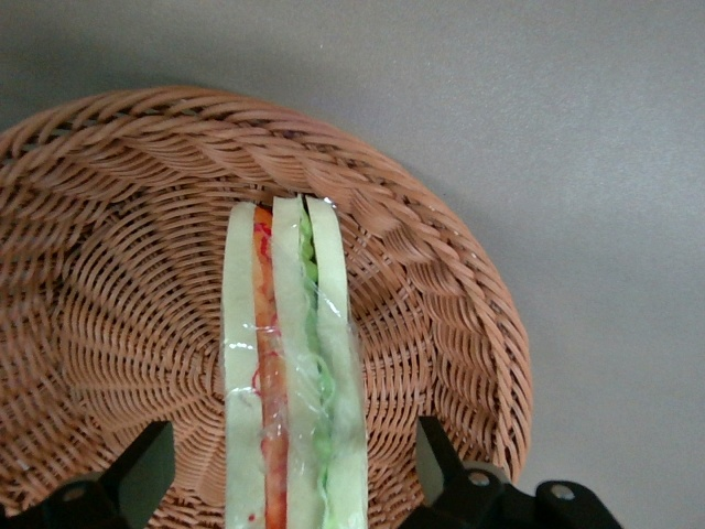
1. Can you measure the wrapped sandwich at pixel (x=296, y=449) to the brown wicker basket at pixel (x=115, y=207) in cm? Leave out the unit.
15.3
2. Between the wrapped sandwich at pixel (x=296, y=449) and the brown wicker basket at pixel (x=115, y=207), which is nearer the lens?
wrapped sandwich
